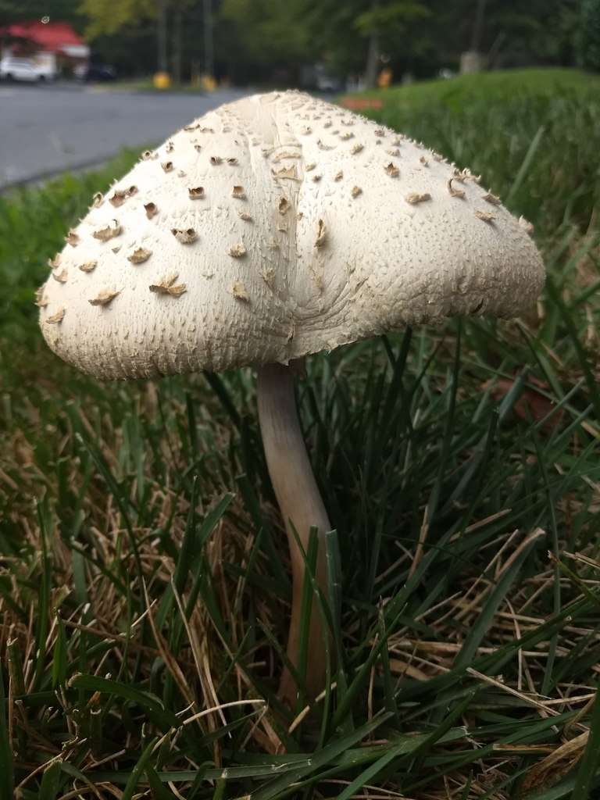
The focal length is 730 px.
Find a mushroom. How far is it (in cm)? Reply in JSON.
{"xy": [285, 279], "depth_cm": 21.7}
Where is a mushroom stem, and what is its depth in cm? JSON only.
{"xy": [294, 510], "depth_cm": 26.1}
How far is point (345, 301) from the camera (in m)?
0.21
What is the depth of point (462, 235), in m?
0.21
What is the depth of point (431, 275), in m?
0.20
